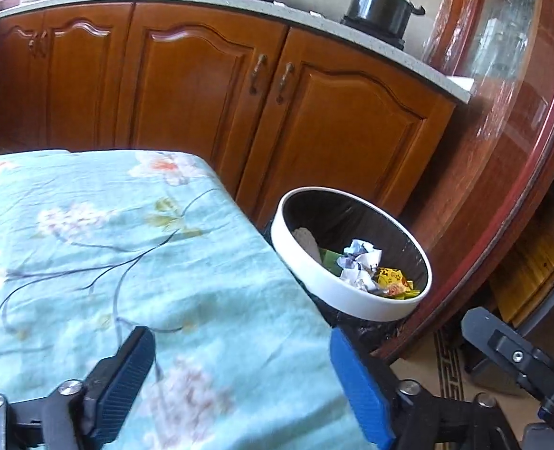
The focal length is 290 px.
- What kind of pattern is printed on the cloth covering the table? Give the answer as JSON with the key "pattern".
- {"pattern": "flowers and branches"}
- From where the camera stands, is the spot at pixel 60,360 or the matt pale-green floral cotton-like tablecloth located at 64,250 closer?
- The spot at pixel 60,360.
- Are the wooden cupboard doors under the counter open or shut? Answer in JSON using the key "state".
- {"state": "shut"}
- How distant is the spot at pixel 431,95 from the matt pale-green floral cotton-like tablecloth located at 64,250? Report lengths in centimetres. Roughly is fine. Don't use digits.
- Seventy-eight centimetres.
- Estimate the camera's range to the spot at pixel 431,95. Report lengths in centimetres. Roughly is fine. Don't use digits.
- Sixty-one centimetres.
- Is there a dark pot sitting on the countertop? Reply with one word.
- Yes
